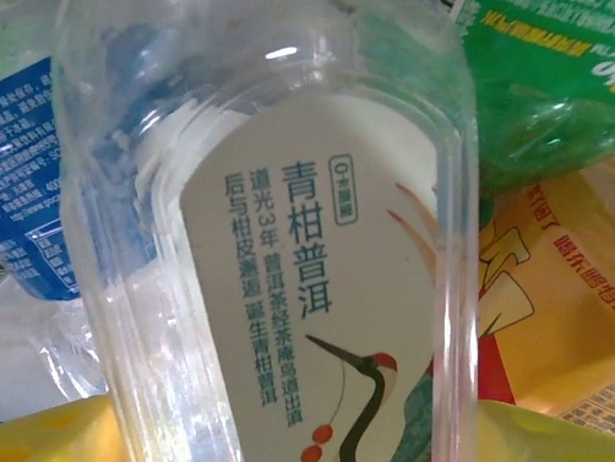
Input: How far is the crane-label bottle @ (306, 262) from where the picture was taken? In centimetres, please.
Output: roughly 6.8 cm
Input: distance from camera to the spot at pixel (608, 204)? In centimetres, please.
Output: roughly 8.9 cm
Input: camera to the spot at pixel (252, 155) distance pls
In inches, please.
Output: roughly 2.5 in
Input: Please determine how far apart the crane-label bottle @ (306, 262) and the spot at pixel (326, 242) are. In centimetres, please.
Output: roughly 0.4 cm
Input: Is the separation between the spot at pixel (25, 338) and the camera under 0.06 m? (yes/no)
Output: no
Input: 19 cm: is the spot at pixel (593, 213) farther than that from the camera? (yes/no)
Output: no
